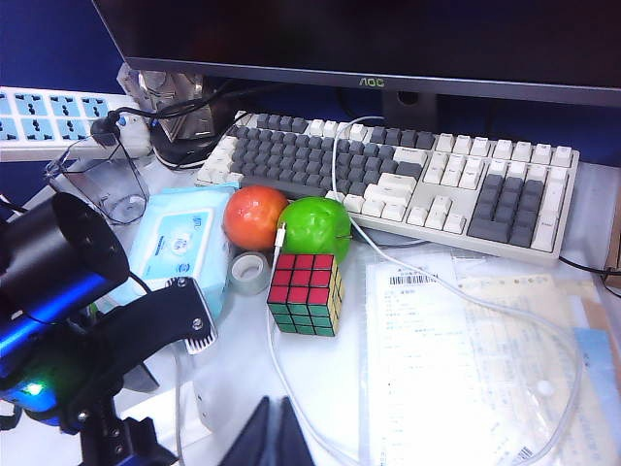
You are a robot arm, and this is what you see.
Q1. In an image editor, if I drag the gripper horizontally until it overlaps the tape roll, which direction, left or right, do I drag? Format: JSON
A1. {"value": "left"}

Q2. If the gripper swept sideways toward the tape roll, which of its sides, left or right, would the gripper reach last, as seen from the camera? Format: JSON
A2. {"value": "left"}

